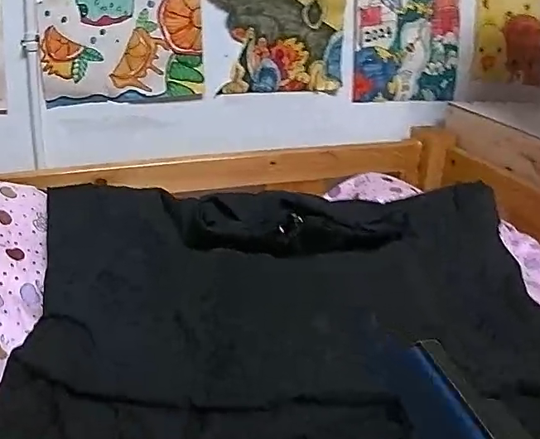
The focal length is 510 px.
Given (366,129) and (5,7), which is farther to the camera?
(366,129)

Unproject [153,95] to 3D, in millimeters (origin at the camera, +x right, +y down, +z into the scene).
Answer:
(-183, -197, 784)

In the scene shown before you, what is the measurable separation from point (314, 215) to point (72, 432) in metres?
0.33

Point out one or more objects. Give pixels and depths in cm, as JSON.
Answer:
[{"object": "large black garment", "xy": [238, 369], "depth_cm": 35.9}]

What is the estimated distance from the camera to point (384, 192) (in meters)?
0.70

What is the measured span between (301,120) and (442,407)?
0.83 metres

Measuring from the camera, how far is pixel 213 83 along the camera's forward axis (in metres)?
0.81

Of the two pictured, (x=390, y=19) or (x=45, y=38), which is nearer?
(x=45, y=38)

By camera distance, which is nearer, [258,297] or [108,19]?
[258,297]

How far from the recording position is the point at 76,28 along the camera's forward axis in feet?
2.29

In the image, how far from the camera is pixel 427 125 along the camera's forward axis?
998mm

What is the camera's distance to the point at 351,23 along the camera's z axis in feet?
2.81

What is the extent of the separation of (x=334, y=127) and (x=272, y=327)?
1.967 ft

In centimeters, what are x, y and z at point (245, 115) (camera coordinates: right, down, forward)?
(-4.0, -17.5, 85.5)

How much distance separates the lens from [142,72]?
0.76 metres

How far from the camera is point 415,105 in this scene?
97.2cm

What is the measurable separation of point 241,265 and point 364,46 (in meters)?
0.58

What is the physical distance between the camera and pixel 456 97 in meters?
1.00
